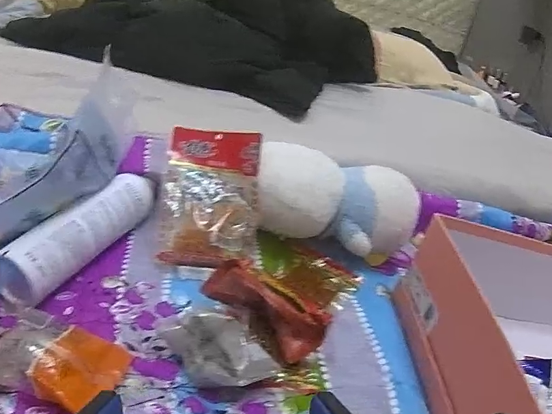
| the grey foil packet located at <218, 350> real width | 8 cm |
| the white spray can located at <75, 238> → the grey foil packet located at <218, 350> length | 17 cm |
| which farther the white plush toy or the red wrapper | the white plush toy |
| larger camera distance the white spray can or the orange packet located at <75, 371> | the white spray can |
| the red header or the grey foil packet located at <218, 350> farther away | the red header |
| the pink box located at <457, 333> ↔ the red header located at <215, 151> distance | 32 cm |
